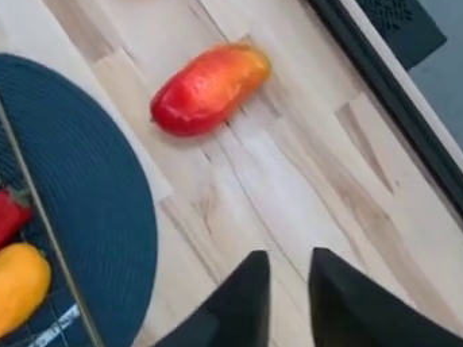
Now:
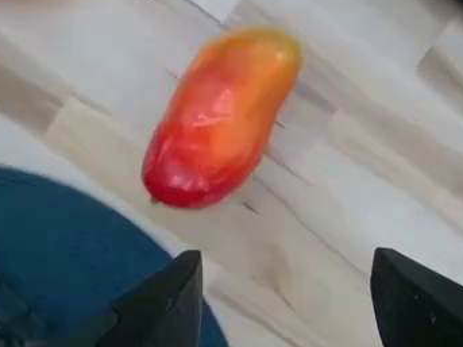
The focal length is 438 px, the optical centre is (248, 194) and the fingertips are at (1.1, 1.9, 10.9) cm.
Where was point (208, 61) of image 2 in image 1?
[214, 53]
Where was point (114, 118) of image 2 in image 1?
[141, 69]
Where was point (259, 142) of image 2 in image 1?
[228, 113]
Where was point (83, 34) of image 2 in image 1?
[145, 17]
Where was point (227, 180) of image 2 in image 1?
[202, 123]
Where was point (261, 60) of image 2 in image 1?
[247, 60]
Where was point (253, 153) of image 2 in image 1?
[223, 115]
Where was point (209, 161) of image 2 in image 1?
[197, 103]
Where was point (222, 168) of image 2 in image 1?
[203, 110]
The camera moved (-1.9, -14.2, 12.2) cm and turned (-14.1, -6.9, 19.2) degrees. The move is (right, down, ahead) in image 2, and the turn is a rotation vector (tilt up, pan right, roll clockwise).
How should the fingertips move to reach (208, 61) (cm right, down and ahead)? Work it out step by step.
Same point in image 1: (214, 53)
Lens distortion: small
Corrected for the turn = (214, 53) rotated by (14.1, 6.9, -19.2) degrees = (197, -62)
Parallax in y = -62 - 61 = -123 px
Pixels from centre = -62 - 194 = -256 px
Depth = (focal length * move down - pixels from centre * move ahead) / parallax = (438 * (-14.2) - (-256) * 12.2) / (-123) = (-6219.6 - (-3123.2)) / (-123) = -3096.4 / (-123) = 25.2 cm
Right of the camera = (x - centre x) * depth / focal length = (208 - 248) * 25.2 / 438 = -2.3 cm
Down from the camera = (y - centre y) * depth / focal length = (61 - 194) * 25.2 / 438 = -7.7 cm
Offset = (right, down, depth) - fingertips = (-2.3, -7.7, 25.2) - (1.1, 1.9, 10.9) = (-3.4, -9.6, 14.3) cm
Between the fingers? no
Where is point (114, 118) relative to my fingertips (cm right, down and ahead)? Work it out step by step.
Same point in image 1: (141, 69)
Lens distortion: small
Corrected for the turn = (141, 69) rotated by (14.1, 6.9, -19.2) degrees = (132, -13)
Parallax in y = -13 - 118 = -131 px
Pixels from centre = -13 - 194 = -207 px
Depth = (focal length * move down - pixels from centre * move ahead) / parallax = (438 * (-14.2) - (-207) * 12.2) / (-131) = (-6219.6 - (-2525.4)) / (-131) = -3694.2 / (-131) = 28.2 cm
Right of the camera = (x - centre x) * depth / focal length = (114 - 248) * 28.2 / 438 = -8.6 cm
Down from the camera = (y - centre y) * depth / focal length = (118 - 194) * 28.2 / 438 = -4.9 cm
Offset = (right, down, depth) - fingertips = (-8.6, -4.9, 28.2) - (1.1, 1.9, 10.9) = (-9.7, -6.8, 17.3) cm
Between the fingers? no
